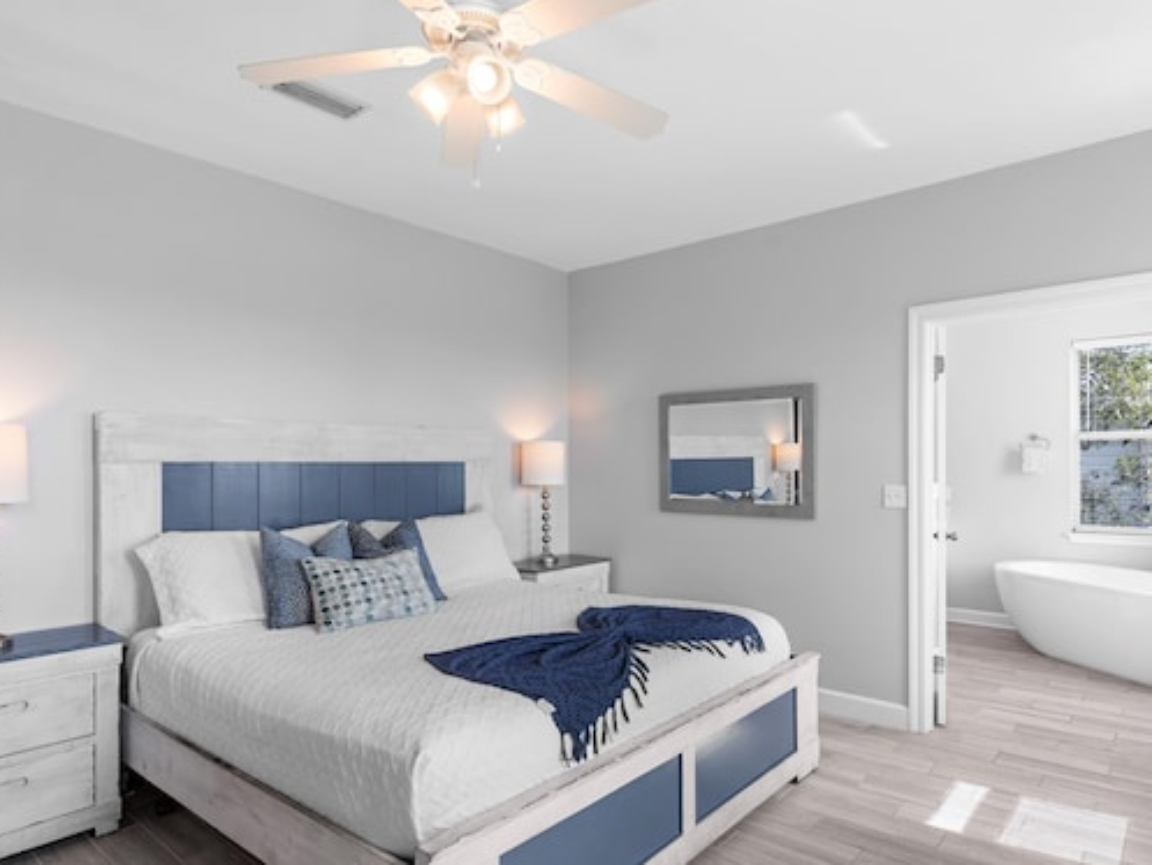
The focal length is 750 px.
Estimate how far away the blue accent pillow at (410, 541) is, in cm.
351.8
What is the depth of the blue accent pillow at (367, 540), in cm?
337.3
